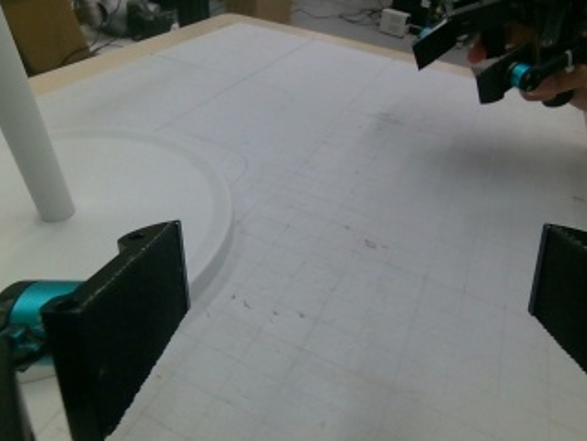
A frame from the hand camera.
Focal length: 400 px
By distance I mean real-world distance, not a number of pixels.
> how far away is point 465,234 from point 156,197
21.2 cm
> Looking at this photo, would you say the pole @ 17,118 is nearer to the camera than point 156,197?
yes
> Estimate the true distance between the pole @ 17,118 and point 213,85.
26.1 cm
> If I'm looking through this camera, how far away is point 173,285?
9.2 cm
> the depth at point 213,85?
43.8 cm
> From the viewpoint of this shot, is point 483,179 under 60 cm away?
yes
